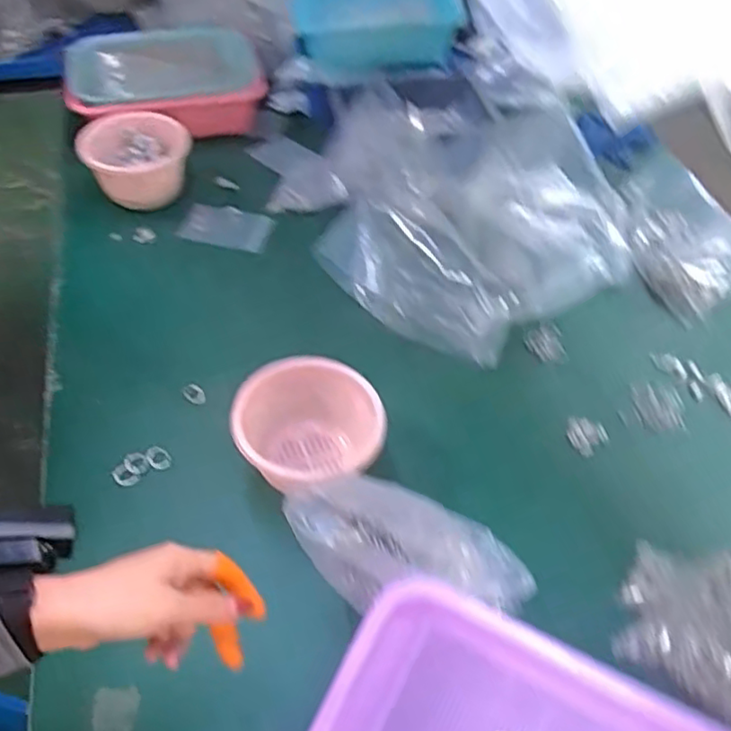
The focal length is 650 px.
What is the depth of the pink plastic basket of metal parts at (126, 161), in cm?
96.4
